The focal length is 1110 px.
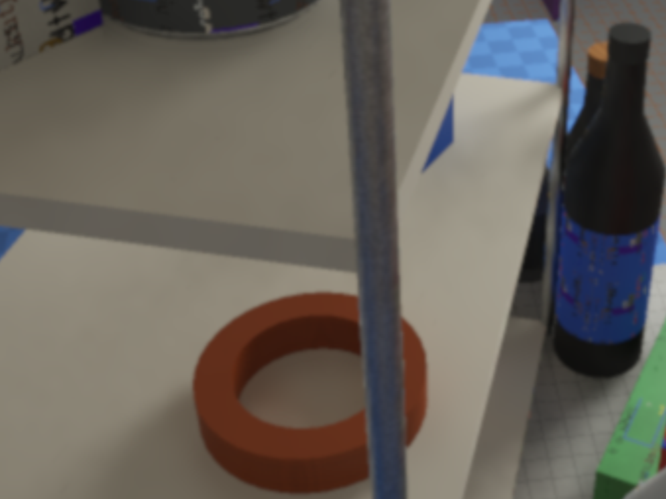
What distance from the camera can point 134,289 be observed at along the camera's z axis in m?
0.650

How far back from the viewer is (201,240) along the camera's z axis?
1.013 feet

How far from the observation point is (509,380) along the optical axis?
0.896 m

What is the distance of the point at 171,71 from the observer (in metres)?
0.365

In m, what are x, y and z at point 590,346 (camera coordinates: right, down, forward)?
(0.206, 0.080, 0.885)

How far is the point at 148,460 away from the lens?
0.554m

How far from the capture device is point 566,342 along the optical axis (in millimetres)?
902

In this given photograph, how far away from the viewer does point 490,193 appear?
69.8 centimetres

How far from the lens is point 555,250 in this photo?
0.887 m

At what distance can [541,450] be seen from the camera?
85.2 cm
